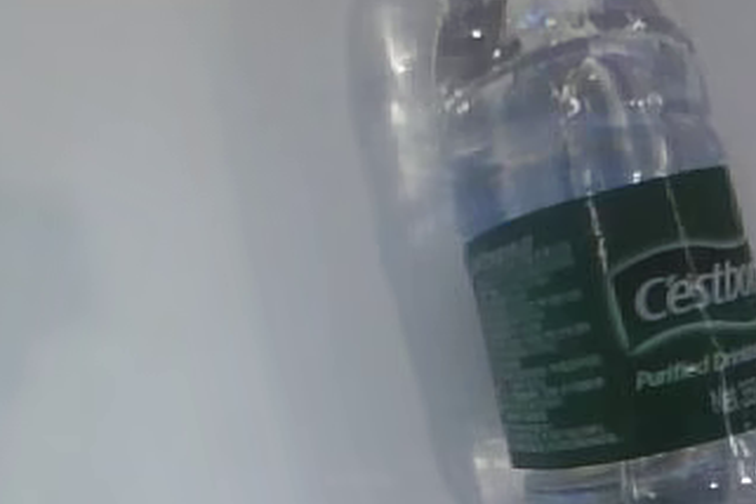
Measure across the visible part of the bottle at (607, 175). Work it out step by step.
Real span ≈ 5.6 cm
Edges: (458, 218), (718, 144)
Span in pixels = √((718 − 458)² + (218 − 144)²) = 270 px
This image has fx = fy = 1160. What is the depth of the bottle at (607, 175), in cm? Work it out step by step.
Depth = focal length × real span ÷ span in pixels = 1160 × 5.6 ÷ 270 = 24.1 cm
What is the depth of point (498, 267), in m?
0.245
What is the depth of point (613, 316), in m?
0.231
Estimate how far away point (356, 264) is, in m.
0.289
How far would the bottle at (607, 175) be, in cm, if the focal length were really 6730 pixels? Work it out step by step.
Depth = focal length × real span ÷ span in pixels = 6730 × 5.6 ÷ 270 = 139.6 cm
